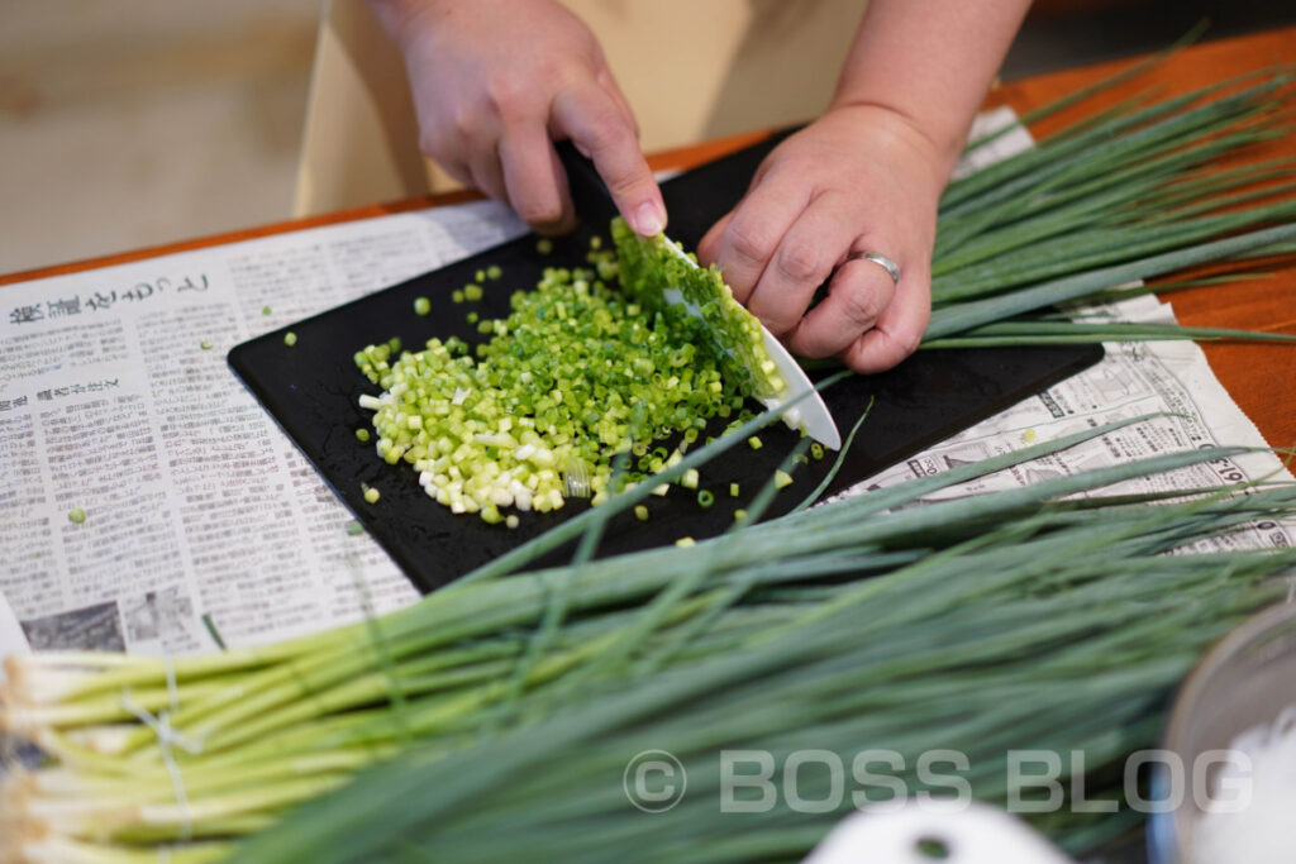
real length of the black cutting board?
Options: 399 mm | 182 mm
399 mm
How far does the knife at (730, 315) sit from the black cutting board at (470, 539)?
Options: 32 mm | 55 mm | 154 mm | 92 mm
154 mm
